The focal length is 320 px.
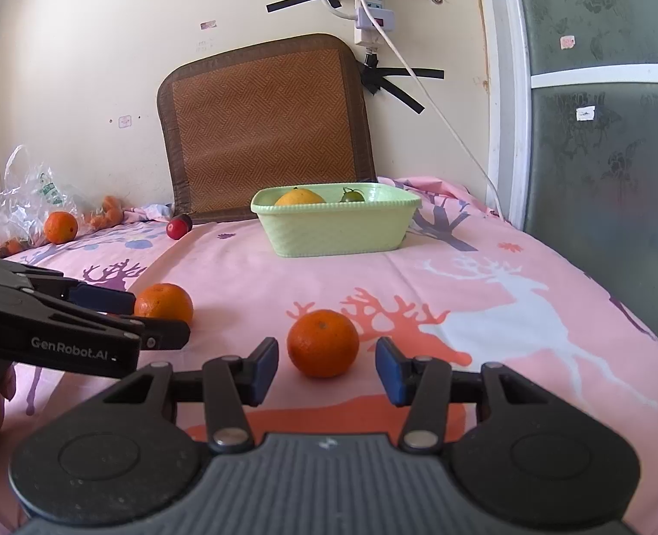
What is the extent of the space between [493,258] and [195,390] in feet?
0.98

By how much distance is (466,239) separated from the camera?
0.35m

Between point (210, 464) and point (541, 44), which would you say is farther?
point (541, 44)

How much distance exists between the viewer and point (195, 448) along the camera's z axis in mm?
50

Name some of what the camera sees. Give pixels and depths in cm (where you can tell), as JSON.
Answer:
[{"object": "yellow-orange fruit", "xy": [299, 197], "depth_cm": 30.3}, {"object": "green tomato", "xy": [352, 195]}, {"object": "green basket", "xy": [337, 232], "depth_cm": 30.1}]

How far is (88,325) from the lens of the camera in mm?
106

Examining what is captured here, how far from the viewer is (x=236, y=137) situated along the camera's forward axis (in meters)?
0.54

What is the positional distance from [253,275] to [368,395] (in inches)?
6.38

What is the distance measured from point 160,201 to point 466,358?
632mm

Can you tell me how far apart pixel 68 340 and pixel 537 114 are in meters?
0.62

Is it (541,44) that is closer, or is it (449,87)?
(541,44)

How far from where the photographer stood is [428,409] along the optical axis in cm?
6.7

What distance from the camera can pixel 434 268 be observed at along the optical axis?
27.7cm

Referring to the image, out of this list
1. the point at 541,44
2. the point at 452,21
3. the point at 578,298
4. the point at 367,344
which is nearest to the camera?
the point at 367,344

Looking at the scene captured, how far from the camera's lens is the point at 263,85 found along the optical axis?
0.50 meters

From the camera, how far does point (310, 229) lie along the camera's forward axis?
0.29m

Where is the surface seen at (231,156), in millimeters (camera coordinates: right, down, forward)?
(-178, -204, 548)

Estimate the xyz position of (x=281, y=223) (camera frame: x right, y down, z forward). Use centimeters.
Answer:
(-4.3, -4.0, 28.9)
